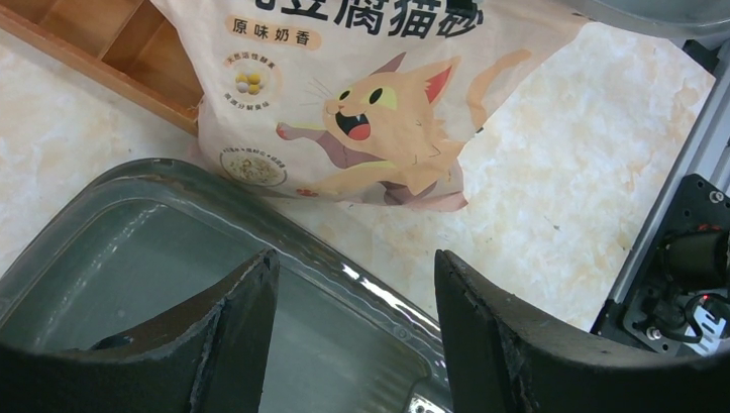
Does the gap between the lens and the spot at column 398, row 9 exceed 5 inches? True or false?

True

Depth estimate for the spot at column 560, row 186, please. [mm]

About 461 millimeters

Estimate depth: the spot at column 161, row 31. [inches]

About 15.4 inches

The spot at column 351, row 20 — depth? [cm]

About 21.4 centimeters

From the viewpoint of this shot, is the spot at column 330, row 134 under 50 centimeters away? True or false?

True

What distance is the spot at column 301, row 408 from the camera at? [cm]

About 37.1 centimeters

